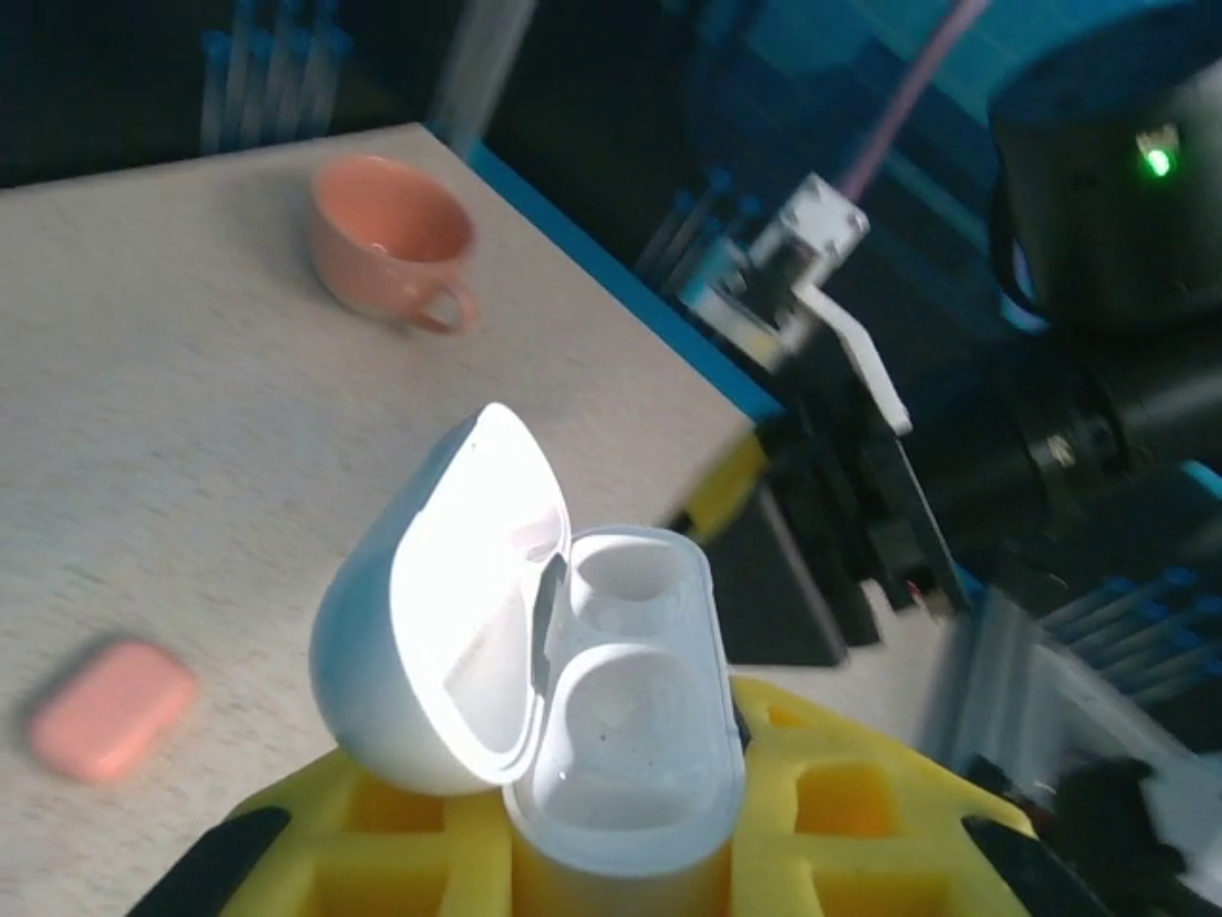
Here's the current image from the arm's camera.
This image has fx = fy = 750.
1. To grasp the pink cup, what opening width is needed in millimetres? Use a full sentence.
A gripper closing on the pink cup needs an opening of about 112 millimetres.
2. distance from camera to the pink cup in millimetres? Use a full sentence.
The pink cup is at a depth of 571 millimetres.
